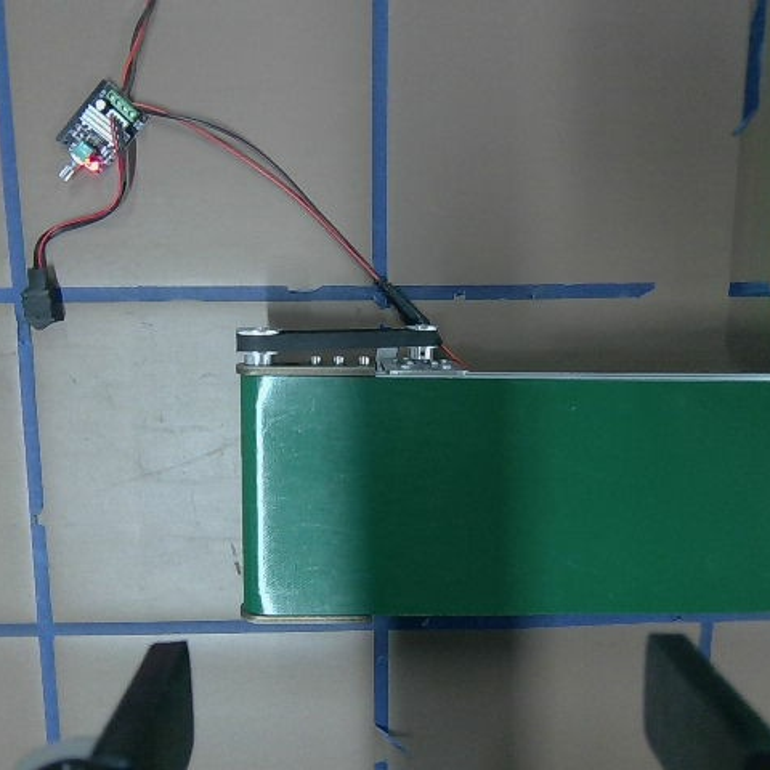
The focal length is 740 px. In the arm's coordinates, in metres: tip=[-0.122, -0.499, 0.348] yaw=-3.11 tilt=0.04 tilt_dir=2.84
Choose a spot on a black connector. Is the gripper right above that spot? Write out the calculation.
Black connector: at (40, 297)
Spot straight below the gripper: (361, 426)
Offset right in the picture ≈ -0.202 m
Offset up in the picture ≈ 0.080 m
Picture right, in the arm's axes = (cos(yaw), sin(yaw)) = (cos(-3.11), sin(-3.11)) = (-1.000, -0.032)
Picture up, in the arm's axes = (-sin(yaw), cos(yaw)) = (0.032, -1.000)
Move = offset right · picture right + offset up · picture up = -0.202 · (-1.000, -0.032) + 0.080 · (0.032, -1.000) = (0.205, -0.074) m
Goal = tip + move = (-0.122, -0.499) + (0.205, -0.074) = (0.083, -0.573) m
Distance to move = √(0.205² + (-0.074)²) = 0.218 m
Lined up (within 0.02 m)? 0.218 ≥ 0.02, so no
